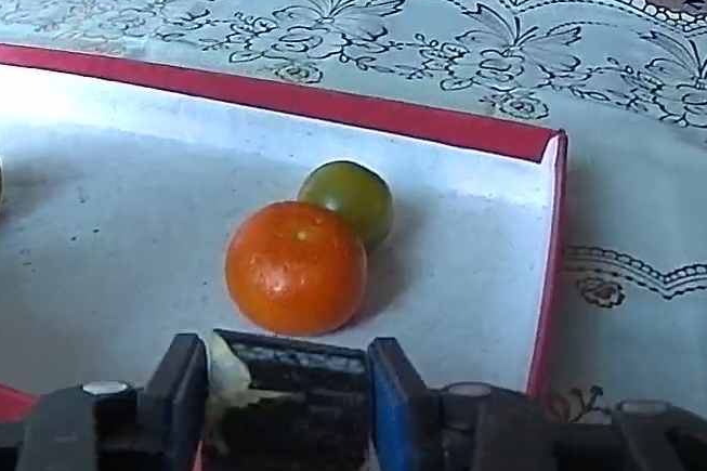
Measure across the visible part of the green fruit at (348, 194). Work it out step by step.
Physical span ≈ 3.2 cm
Opposite edges: (315, 170), (391, 226)
Apparent span = √((391 − 315)² + (226 − 170)²) = 94 px
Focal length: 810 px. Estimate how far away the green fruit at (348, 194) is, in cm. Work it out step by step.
Depth = focal length × physical span / apparent span = 810 × 3.2 / 94 = 27.6 cm
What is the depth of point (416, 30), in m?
0.496
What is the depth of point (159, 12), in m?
0.532
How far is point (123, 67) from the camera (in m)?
0.362
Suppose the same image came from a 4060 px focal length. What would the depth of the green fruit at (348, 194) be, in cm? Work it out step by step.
Depth = focal length × physical span / apparent span = 4060 × 3.2 / 94 = 138.2 cm
